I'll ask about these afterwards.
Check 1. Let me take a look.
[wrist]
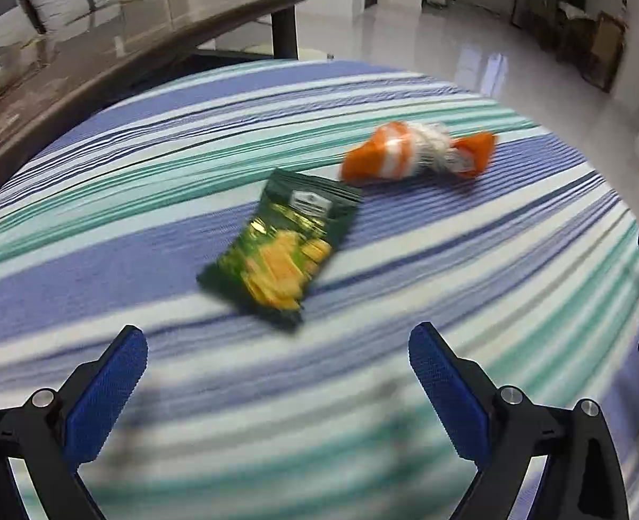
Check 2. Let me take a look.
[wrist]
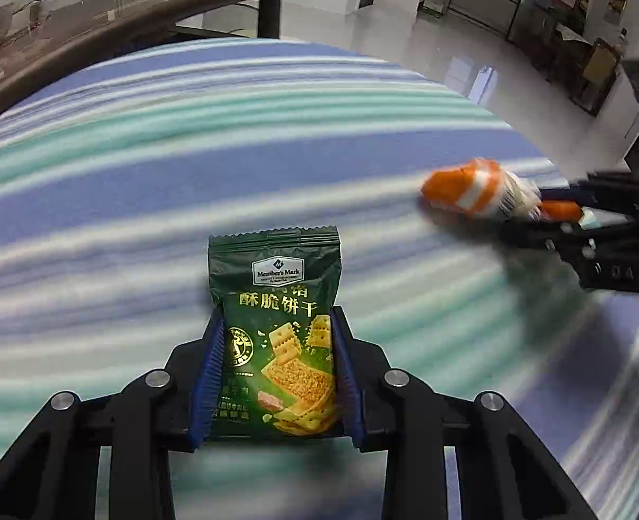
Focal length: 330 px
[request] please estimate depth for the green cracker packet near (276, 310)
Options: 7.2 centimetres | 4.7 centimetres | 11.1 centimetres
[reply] 11.1 centimetres
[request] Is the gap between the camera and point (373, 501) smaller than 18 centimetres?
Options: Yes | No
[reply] Yes
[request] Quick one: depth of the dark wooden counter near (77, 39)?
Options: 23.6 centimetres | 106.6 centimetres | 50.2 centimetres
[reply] 23.6 centimetres
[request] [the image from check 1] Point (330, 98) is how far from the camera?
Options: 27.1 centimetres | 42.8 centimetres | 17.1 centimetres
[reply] 27.1 centimetres
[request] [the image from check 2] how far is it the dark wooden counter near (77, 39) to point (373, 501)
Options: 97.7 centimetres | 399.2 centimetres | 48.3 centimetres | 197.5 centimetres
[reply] 48.3 centimetres
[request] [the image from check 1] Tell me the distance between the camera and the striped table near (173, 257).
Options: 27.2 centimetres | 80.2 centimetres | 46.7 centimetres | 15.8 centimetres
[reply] 15.8 centimetres
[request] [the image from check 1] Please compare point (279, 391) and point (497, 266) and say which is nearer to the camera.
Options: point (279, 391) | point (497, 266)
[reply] point (279, 391)
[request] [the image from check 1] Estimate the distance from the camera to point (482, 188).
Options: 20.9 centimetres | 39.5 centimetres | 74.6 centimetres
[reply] 20.9 centimetres
